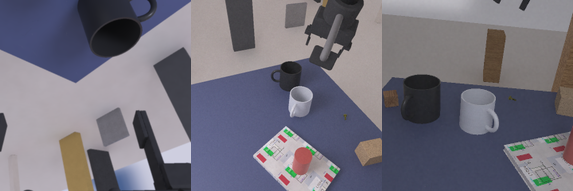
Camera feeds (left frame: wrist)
The mug located at (109, 8) appears at a camera distance of 34 cm.
The distance between the lens and the spot at (177, 19) is 145 cm.
Between the spot at (40, 110) and the spot at (68, 173), the one that lies farther from the camera is the spot at (68, 173).
Looking through the camera, the spot at (34, 60) is about 49 cm away.
Seen from the camera, the spot at (89, 182) lies at a depth of 236 cm.
The additional distance from the camera to the spot at (68, 169), beyond the spot at (58, 2), is 211 cm.
